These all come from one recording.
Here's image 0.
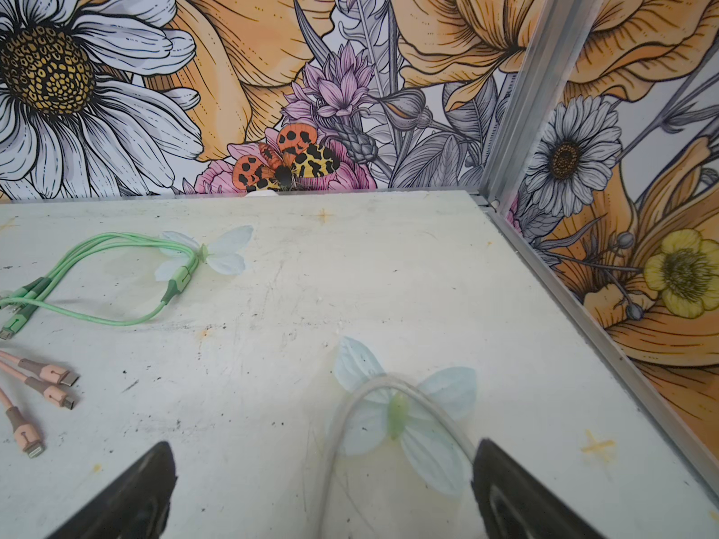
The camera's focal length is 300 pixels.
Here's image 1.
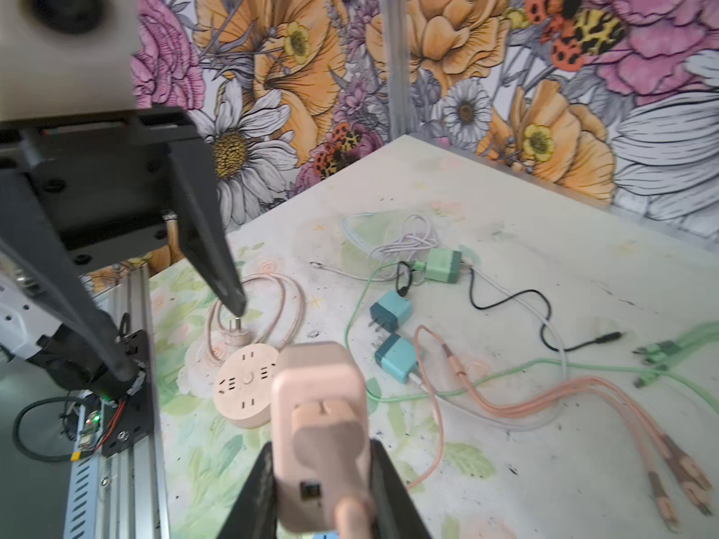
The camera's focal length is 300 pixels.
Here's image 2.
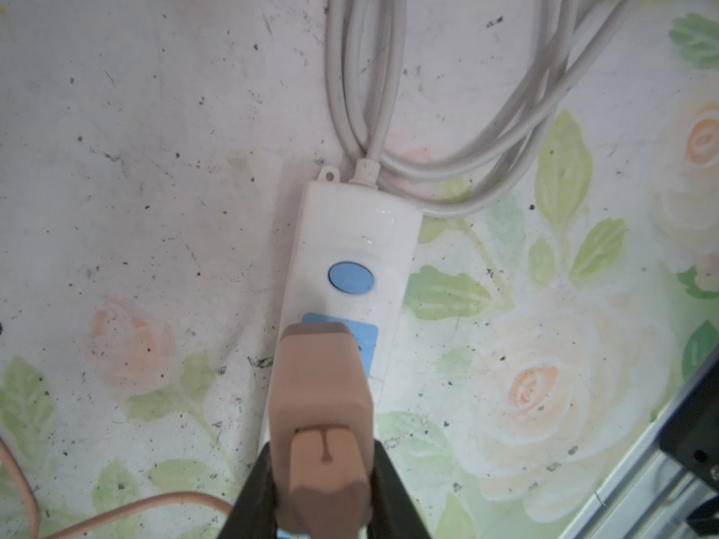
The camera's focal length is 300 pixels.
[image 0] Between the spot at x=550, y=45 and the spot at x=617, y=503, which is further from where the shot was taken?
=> the spot at x=550, y=45
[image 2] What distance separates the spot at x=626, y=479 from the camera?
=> 8in
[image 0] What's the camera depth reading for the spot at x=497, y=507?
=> 3in
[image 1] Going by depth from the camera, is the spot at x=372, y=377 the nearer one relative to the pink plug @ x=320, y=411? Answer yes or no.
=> no
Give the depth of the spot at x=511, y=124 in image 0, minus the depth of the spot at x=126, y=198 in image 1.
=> 12in
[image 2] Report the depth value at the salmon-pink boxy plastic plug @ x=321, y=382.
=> 3in
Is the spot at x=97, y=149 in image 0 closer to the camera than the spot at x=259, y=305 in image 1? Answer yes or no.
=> yes
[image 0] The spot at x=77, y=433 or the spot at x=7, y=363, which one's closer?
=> the spot at x=77, y=433
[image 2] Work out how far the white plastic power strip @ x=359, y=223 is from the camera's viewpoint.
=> 5in
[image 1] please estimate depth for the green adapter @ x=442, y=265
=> 18in
